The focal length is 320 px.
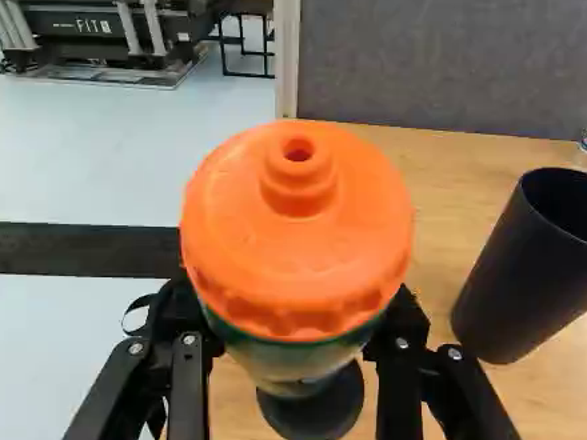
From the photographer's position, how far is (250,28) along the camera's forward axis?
4004 mm

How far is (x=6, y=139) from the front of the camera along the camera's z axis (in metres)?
1.99

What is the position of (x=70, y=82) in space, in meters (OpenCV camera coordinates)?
(-1.955, -1.209, 2.703)

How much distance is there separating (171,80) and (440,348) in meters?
3.05

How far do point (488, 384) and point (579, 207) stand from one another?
0.22 meters

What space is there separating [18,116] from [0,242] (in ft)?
4.74

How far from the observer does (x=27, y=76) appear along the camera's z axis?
2727 millimetres

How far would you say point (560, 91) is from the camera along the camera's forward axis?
57.7 centimetres

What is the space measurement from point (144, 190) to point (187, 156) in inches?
13.92

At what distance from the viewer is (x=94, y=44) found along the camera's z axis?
2496 mm

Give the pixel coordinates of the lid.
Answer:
[296,232]

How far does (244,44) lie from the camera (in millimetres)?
3521

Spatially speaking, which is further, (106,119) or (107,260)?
(106,119)

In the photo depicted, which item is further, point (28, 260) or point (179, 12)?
point (179, 12)

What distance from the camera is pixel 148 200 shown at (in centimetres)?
156.5

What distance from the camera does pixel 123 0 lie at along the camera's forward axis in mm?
2140

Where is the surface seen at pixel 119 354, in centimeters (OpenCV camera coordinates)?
(-6.4, 4.9, 11.8)

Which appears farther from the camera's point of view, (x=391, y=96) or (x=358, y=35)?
(x=391, y=96)
